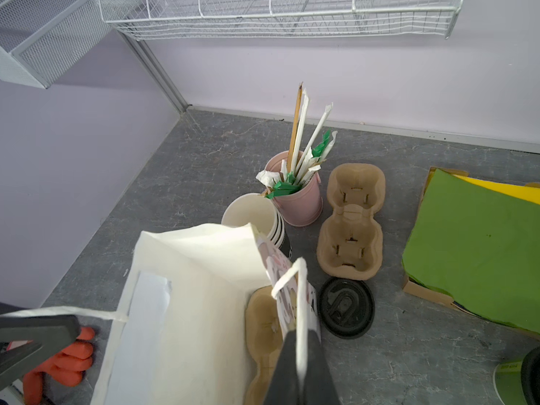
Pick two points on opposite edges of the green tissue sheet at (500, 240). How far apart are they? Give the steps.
True size ≈ 19.2 cm
Edges: (476, 313), (515, 197)
Apparent size = √((515 - 476)² + (313 - 197)²) = 122 px
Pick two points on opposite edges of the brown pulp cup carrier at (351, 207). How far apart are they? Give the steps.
True size ≈ 21.0 cm
Edges: (348, 278), (353, 163)
Apparent size = √((353 - 348)² + (278 - 163)²) = 115 px
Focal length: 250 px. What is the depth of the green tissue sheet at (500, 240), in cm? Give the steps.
Depth = focal length · true size / apparent size = 250 · 19.2 / 122 = 39.3 cm
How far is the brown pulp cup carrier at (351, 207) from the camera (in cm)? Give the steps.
Depth = focal length · true size / apparent size = 250 · 21.0 / 115 = 45.7 cm
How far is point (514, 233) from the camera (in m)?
0.372
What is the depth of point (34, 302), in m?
0.596
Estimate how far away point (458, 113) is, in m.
0.511
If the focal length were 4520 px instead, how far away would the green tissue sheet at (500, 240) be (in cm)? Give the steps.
Depth = focal length · true size / apparent size = 4520 · 19.2 / 122 = 711.3 cm
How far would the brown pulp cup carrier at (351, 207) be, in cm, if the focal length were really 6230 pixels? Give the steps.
Depth = focal length · true size / apparent size = 6230 · 21.0 / 115 = 1137.7 cm
